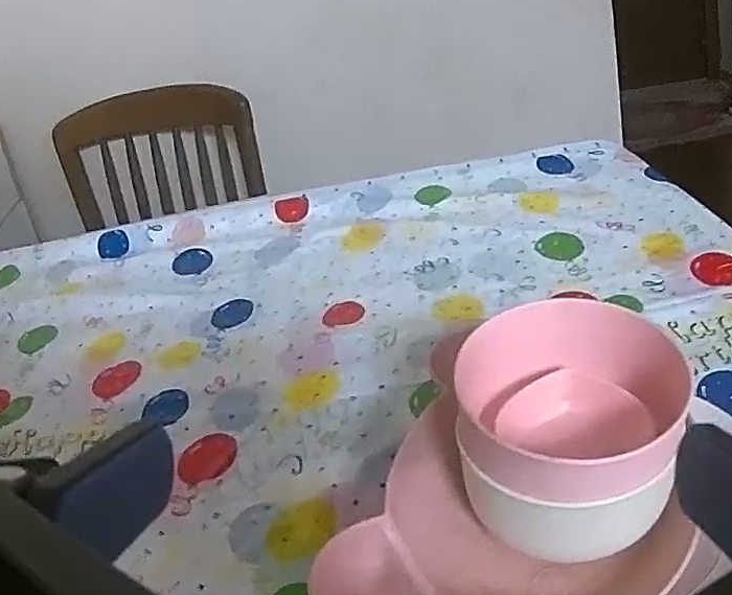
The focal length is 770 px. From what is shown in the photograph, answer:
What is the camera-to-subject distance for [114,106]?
1447 millimetres

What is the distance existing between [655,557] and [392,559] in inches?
4.94

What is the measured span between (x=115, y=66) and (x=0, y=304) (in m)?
0.810

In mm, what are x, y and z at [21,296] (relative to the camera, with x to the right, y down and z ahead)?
(-382, 3, 803)

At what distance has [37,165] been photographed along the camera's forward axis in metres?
1.529

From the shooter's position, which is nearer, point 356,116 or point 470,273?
point 470,273

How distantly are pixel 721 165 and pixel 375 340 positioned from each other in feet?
7.652

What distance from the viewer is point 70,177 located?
4.969 feet

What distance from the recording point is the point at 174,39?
4.719ft

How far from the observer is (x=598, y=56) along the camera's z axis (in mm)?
1528

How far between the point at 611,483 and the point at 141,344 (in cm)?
47.3

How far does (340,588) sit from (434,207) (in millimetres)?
525

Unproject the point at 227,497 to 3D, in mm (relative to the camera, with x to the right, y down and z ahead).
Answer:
(-91, 130, 489)

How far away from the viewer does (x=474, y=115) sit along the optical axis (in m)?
1.567

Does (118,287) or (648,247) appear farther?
(118,287)

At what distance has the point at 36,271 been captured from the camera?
0.854 metres

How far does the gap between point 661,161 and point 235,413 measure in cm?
242.0

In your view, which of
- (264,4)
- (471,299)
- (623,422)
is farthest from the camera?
(264,4)

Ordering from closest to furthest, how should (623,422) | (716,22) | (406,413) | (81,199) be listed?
(623,422) → (406,413) → (81,199) → (716,22)

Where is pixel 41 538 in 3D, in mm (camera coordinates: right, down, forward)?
(-35, 26, 75)

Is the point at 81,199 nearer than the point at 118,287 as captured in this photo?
No

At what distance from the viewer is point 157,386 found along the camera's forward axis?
61.0 centimetres

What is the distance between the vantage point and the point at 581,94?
1565 millimetres
